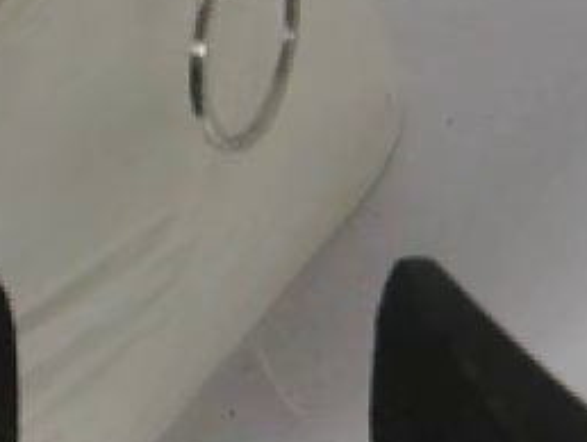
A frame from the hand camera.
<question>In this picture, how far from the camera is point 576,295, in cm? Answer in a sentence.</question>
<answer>Seen from the camera, point 576,295 lies at a depth of 22.2 cm.</answer>
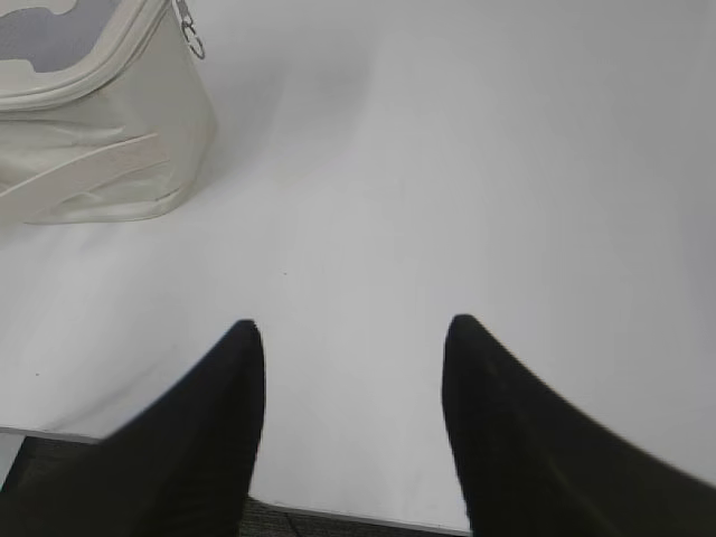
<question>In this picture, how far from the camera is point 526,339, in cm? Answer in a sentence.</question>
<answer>Seen from the camera, point 526,339 lies at a depth of 35.9 cm.</answer>
